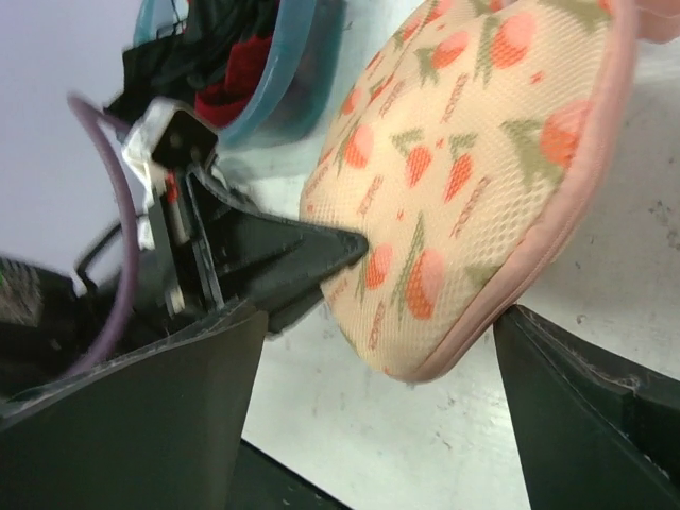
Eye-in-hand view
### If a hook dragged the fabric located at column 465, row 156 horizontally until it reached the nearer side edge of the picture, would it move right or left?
right

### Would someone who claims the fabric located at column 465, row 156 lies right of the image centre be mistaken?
no

